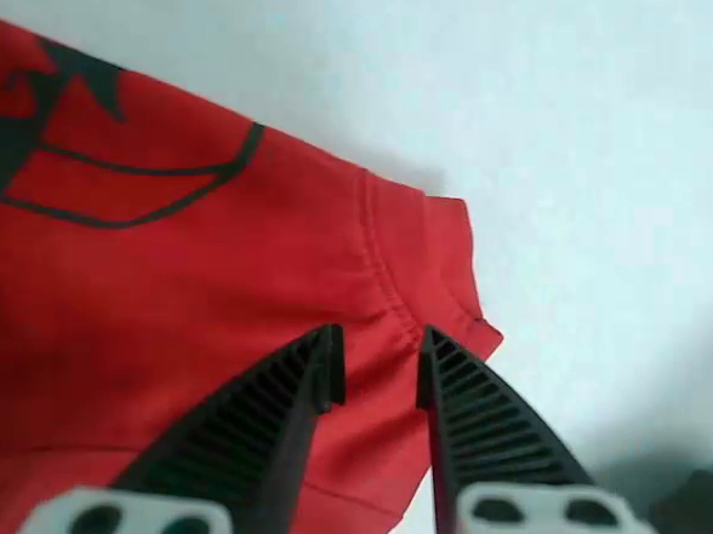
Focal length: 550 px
Between point 380,27 and point 235,492, what's closest to the camera?
Answer: point 235,492
Between point 10,273 and point 639,481, what's closest to the camera?
Answer: point 10,273
Taking depth into account, what's the distance between point 639,481 and point 235,492?
Answer: 191 millimetres
From this vantage point, how far off is point 537,16?
Answer: 178 millimetres
How far off is point 542,160 from whoever took this picture?
Answer: 187 millimetres
Between point 537,16 and point 542,160, what's the distance?
Answer: 47 millimetres
Guess how far point 463,323 is from the lens.
Answer: 191 millimetres
I'd like to know the distance between point 10,273 and point 380,27.
Answer: 136 millimetres
